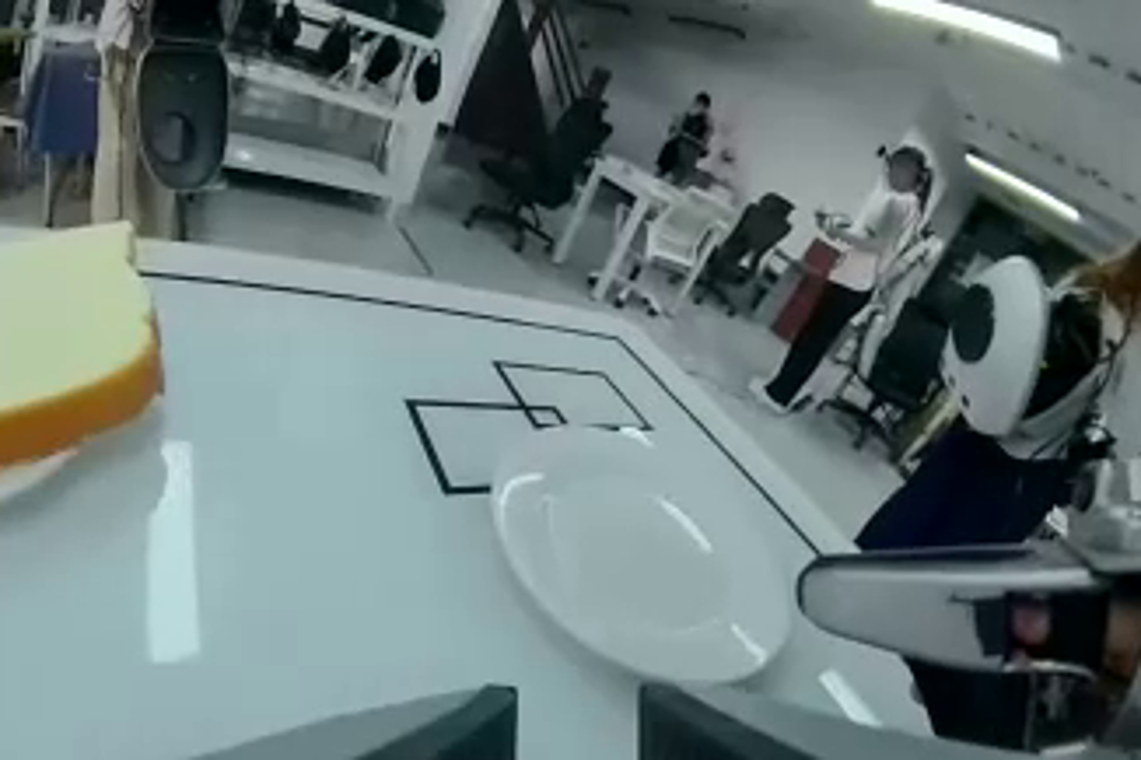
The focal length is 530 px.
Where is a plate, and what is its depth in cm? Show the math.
Location: (621, 544)
Endpoints: (506, 455), (771, 657)
Apparent span = √((771 - 506)² + (657 - 455)²) = 333 px
Real span ≈ 15.0 cm
Distance from the camera = focal length × real span / apparent span = 530 × 15.0 / 333 = 23.9 cm
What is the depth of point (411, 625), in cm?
16.4
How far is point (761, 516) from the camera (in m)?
0.324
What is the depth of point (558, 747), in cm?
15.0
